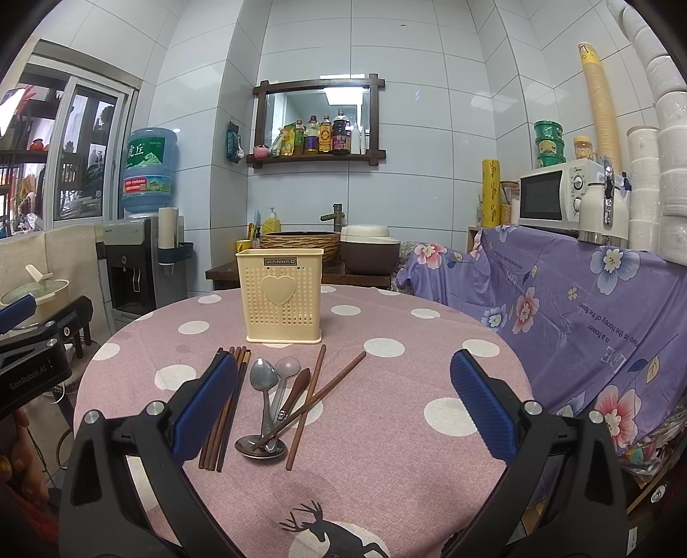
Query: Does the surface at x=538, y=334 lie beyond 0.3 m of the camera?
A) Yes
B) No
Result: A
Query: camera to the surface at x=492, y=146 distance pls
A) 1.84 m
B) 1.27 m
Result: B
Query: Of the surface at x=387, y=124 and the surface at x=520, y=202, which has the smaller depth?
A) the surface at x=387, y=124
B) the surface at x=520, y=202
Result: B
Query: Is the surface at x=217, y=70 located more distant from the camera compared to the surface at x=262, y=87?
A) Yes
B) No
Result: B
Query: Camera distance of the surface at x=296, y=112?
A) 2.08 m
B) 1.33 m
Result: B
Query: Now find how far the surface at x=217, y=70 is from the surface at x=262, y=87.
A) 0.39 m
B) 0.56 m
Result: A
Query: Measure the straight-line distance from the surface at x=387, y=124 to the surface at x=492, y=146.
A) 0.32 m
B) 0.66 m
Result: B
